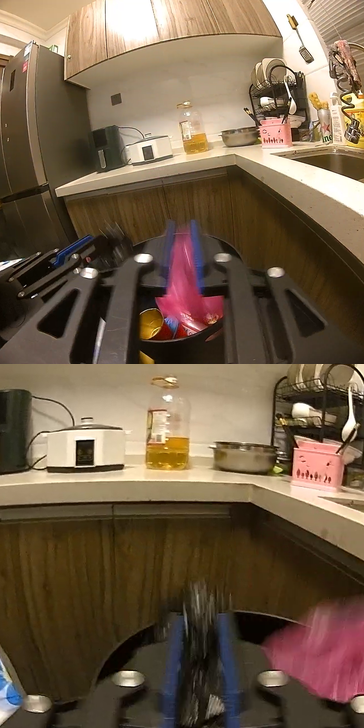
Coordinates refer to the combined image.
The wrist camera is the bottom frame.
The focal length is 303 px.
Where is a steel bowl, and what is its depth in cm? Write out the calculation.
Location: (245, 455)
Edge pixels: (213, 455), (275, 460)
Span in the image = sqrt((275 - 213)^2 + (460 - 455)^2) = 62 px
Physical span: about 23.4 cm
Depth = focal length * physical span / span in the image = 303 * 23.4 / 62 = 114.4 cm
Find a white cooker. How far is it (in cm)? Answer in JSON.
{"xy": [86, 444], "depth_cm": 81.9}
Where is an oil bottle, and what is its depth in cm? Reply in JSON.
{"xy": [168, 426], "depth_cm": 95.8}
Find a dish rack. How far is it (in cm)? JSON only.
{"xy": [324, 405], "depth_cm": 90.1}
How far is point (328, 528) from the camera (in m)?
0.442
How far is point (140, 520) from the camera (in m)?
0.707
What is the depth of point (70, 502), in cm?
64.9
